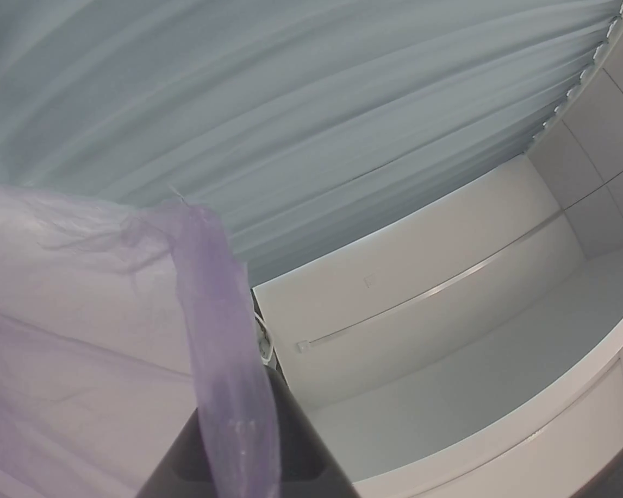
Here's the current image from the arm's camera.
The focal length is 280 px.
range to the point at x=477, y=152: 4.8 feet
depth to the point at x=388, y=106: 2.6 feet
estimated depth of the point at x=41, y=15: 0.6 feet
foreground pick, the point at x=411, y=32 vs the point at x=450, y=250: the point at x=411, y=32
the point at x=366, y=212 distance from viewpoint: 5.0 feet
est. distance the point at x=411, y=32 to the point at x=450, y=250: 5.6 feet
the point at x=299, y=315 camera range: 6.6 feet
